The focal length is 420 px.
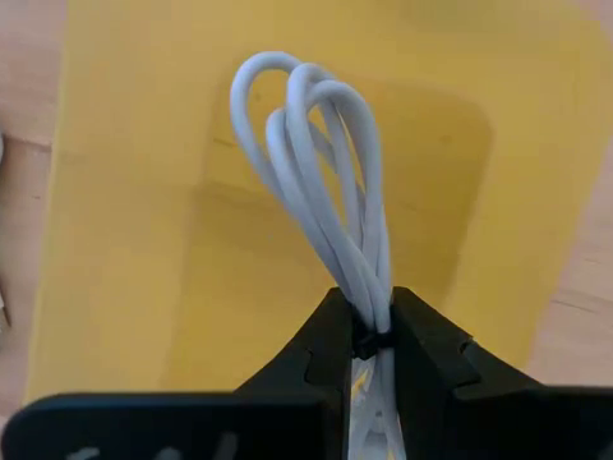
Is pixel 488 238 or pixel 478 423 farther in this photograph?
pixel 488 238

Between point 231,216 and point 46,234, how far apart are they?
9.0cm

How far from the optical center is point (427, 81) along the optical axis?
14.4 cm

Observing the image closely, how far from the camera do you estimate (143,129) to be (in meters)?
0.17

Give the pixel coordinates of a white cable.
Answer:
[316,192]

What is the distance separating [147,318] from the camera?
0.18 m

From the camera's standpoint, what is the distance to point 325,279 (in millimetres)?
163

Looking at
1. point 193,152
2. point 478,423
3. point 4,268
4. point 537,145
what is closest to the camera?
point 478,423

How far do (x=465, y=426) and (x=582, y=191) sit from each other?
0.12 metres

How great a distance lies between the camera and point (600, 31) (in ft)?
0.42

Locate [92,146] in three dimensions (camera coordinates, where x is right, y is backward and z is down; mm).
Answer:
(-90, -179, -35)

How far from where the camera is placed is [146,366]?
188 mm

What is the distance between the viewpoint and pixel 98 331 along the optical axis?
7.54 inches

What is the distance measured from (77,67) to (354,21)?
0.12 m

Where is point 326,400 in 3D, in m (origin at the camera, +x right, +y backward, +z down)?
(0.002, -0.038, 0.016)

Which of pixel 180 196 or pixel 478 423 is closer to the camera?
pixel 478 423

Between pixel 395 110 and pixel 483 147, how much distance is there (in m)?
0.03

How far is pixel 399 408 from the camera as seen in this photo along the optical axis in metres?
0.09
